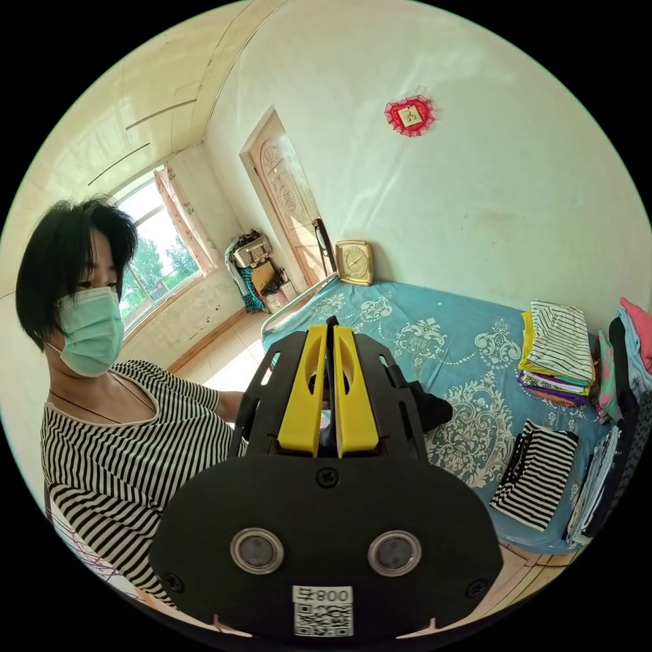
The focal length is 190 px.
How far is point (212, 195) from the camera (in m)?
2.46
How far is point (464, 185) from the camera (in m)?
0.61
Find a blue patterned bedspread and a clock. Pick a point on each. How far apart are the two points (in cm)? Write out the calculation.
Blue patterned bedspread: at (465, 352), depth ~ 74.0 cm
Clock: at (354, 259), depth ~ 149.7 cm
Gap across the image ~ 80.4 cm
Depth gap = 149.7 - 74.0 = 75.7 cm
Total distance = sqrt(gap across the image**2 + depth gap**2) = sqrt(80.4**2 + 75.7**2) = 110.4 cm
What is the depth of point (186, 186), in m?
2.13
